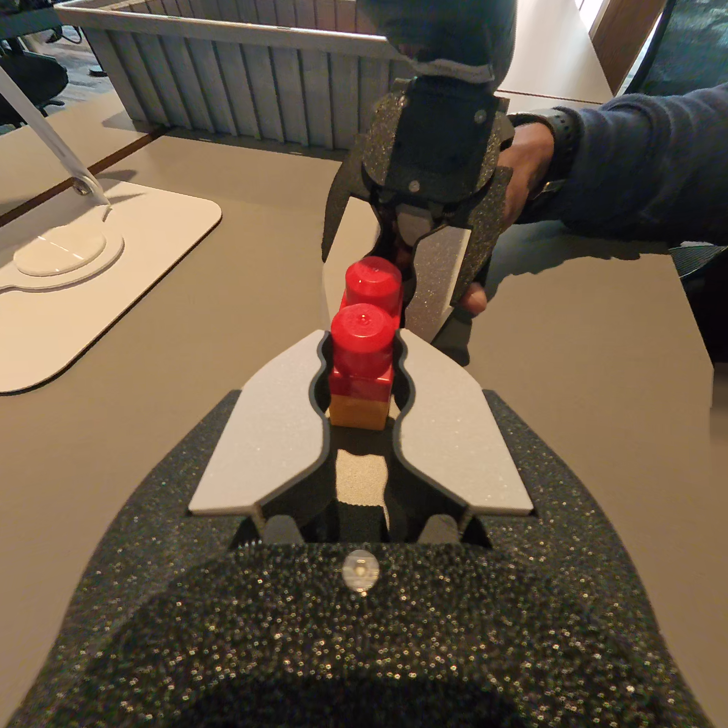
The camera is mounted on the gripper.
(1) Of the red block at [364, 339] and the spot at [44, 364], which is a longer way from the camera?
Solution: spot at [44, 364]
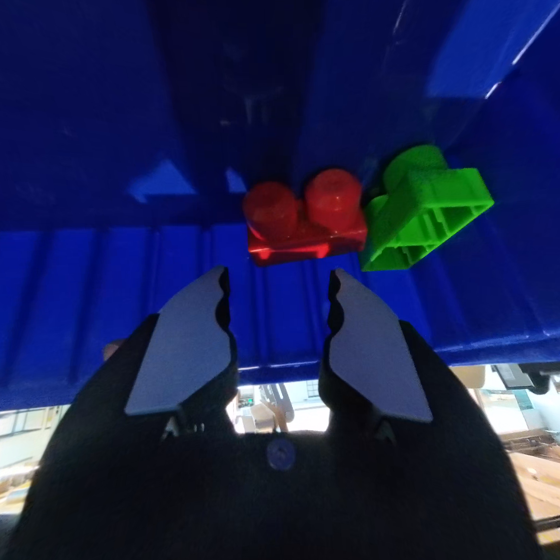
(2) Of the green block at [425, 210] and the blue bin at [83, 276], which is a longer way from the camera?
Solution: blue bin
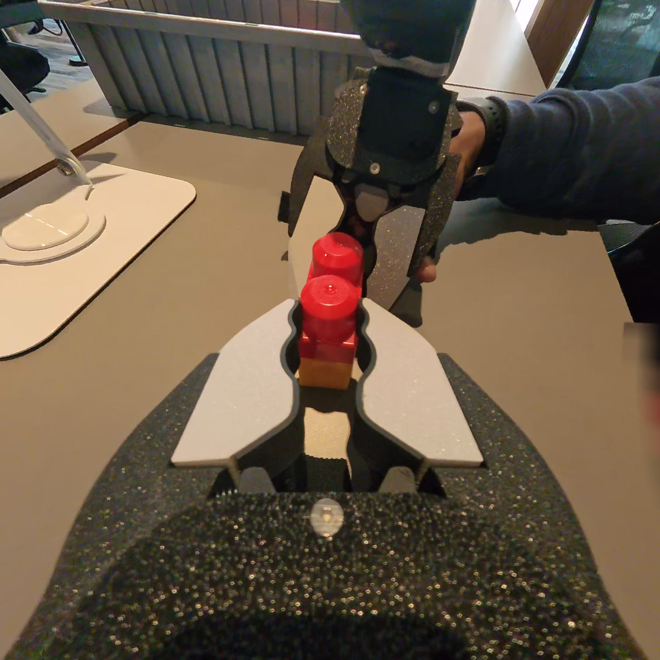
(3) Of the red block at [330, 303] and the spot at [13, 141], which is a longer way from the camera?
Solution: spot at [13, 141]
